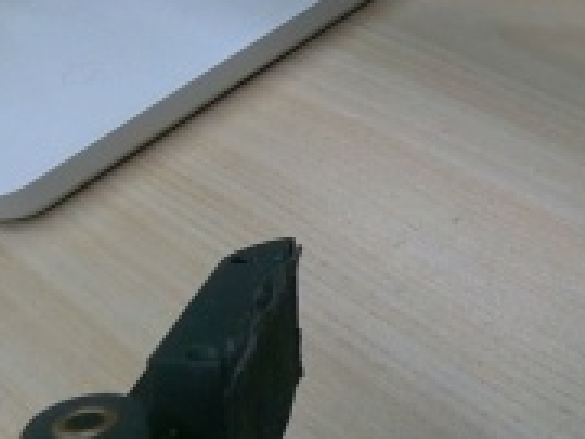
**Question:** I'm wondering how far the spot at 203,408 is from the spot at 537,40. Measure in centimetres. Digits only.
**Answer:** 16.4

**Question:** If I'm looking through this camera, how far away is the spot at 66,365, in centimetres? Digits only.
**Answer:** 16.2

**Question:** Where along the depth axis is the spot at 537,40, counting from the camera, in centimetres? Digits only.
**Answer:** 19.6

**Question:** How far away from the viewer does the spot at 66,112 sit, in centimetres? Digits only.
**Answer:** 20.0

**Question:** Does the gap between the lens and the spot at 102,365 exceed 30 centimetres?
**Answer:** no

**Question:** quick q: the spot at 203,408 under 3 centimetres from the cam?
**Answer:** no

